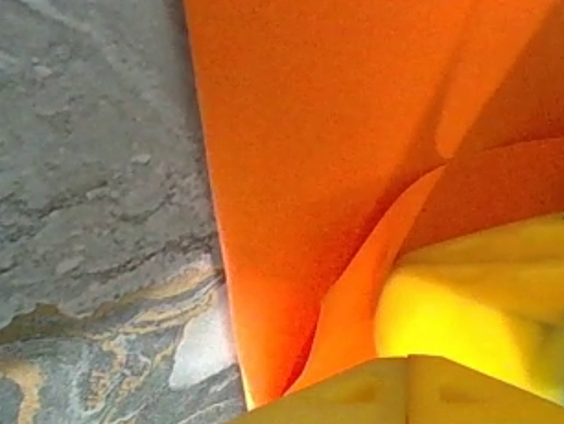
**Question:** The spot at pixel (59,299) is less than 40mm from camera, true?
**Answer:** no

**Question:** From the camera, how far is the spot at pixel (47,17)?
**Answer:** ~77mm

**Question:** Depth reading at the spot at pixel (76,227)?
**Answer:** ~91mm

